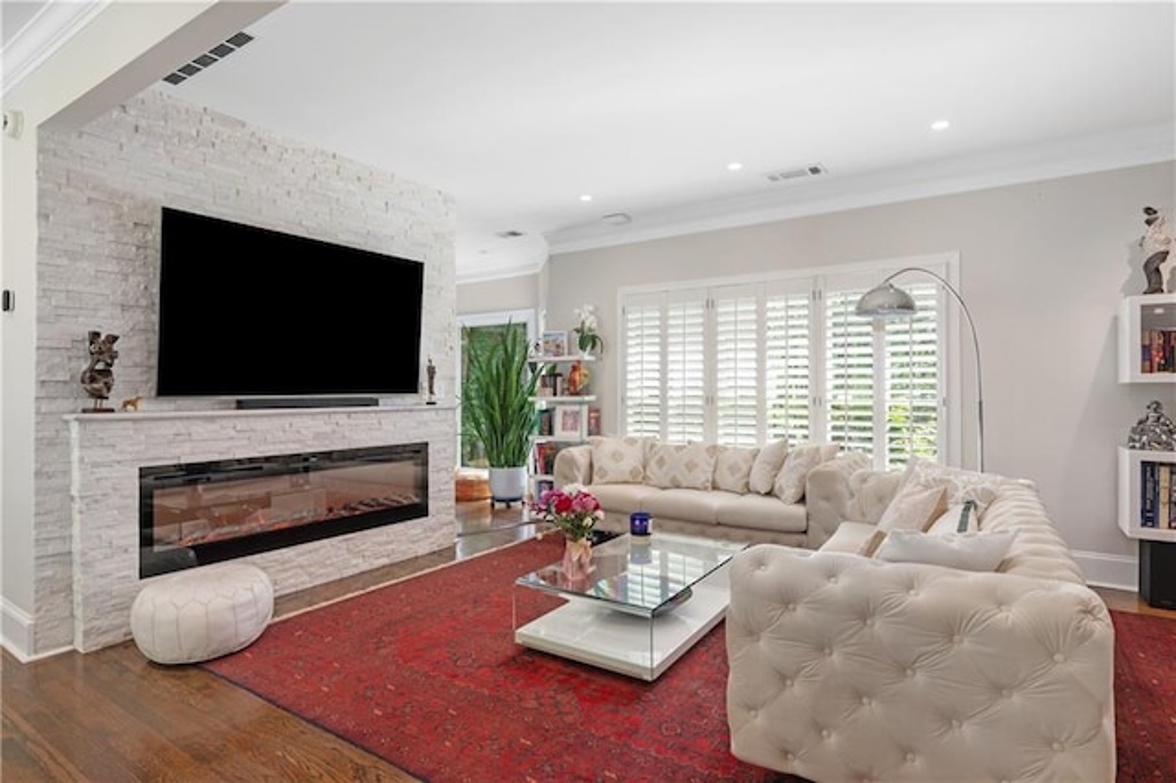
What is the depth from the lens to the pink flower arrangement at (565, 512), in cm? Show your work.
Opposite edges: (534, 512), (603, 512)
Real size across the line of sight ≈ 35.9 cm
Size in the image = 603 − 534 = 69 px
Focal length ≈ 630 px
Depth = focal length × real size ÷ size in the image = 630 × 35.9 ÷ 69 = 327.8 cm
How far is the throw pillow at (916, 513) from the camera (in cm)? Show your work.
Opposite edges: (883, 513), (946, 508)
Real size across the line of sight ≈ 29.9 cm
Size in the image = √((946 − 883)² + (513 − 508)²) = 63 px
Depth = focal length × real size ÷ size in the image = 630 × 29.9 ÷ 63 = 299.0 cm
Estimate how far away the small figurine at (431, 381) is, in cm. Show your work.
Opposite edges: (431, 358), (431, 405)
Real size across the line of sight ≈ 37.6 cm
Size in the image = 405 − 358 = 47 px
Depth = focal length × real size ÷ size in the image = 630 × 37.6 ÷ 47 = 504.0 cm
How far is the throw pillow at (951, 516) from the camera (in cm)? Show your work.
Opposite edges: (928, 529), (979, 526)
Real size across the line of sight ≈ 20.6 cm
Size in the image = √((979 − 928)² + (529 − 526)²) = 51 px
Depth = focal length × real size ÷ size in the image = 630 × 20.6 ÷ 51 = 254.5 cm
